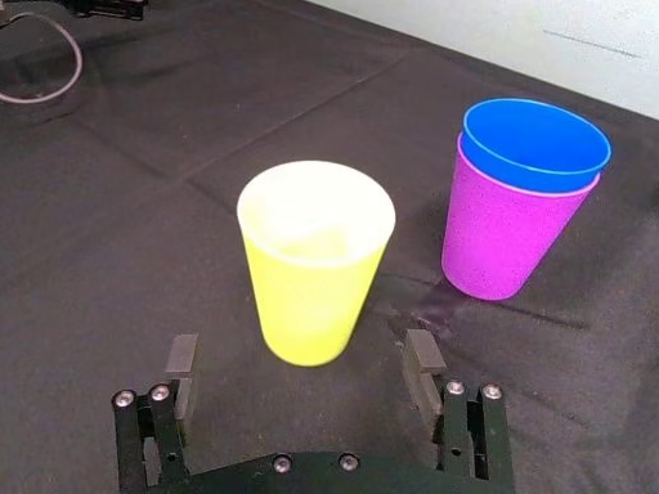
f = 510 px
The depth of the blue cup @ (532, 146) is 26.4 centimetres.
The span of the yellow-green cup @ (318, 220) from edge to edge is 5.6 centimetres.
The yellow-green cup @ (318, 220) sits 23.7 centimetres from the camera.
